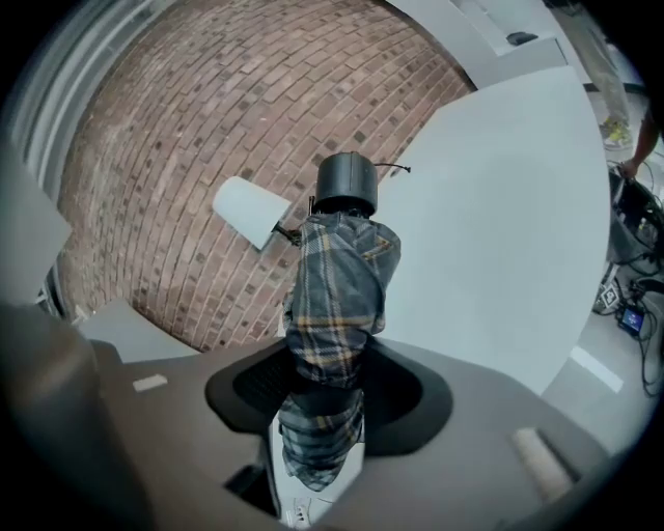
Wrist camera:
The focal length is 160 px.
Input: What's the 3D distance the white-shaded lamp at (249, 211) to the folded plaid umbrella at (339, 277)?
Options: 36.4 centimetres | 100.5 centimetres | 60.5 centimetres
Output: 36.4 centimetres
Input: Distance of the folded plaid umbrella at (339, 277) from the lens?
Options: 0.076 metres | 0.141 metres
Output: 0.076 metres
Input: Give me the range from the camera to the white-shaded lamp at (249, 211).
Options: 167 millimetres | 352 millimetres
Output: 352 millimetres
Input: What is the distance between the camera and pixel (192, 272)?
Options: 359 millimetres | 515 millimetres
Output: 515 millimetres
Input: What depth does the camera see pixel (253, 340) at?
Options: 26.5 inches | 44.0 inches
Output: 26.5 inches
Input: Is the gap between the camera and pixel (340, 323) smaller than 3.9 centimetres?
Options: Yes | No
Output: No
